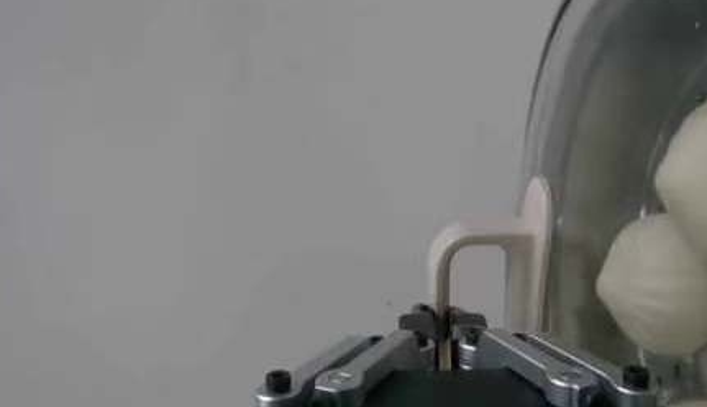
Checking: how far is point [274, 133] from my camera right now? roughly 20.1 inches
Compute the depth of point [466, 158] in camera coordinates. roughly 19.6 inches
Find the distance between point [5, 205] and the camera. roughly 21.6 inches
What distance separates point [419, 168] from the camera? roughly 19.8 inches
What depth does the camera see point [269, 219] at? roughly 20.7 inches
